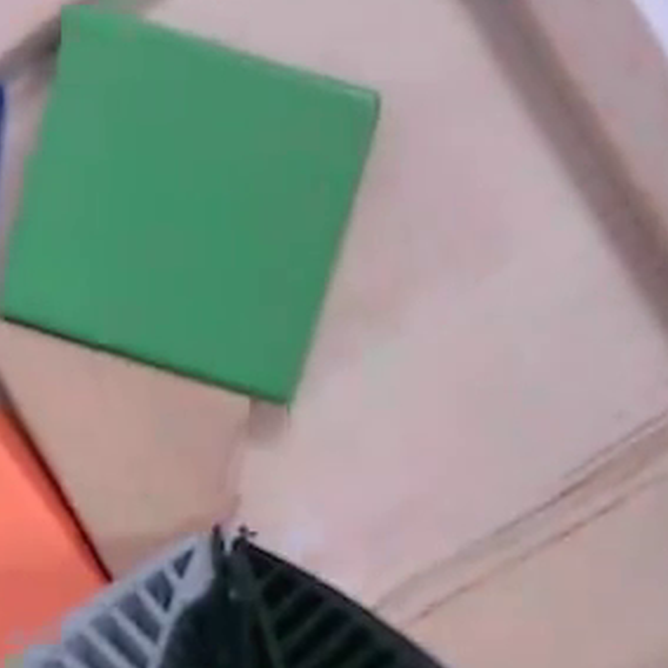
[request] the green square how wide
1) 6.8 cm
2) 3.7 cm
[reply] 2)
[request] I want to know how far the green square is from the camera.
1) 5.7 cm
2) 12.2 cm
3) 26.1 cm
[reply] 2)
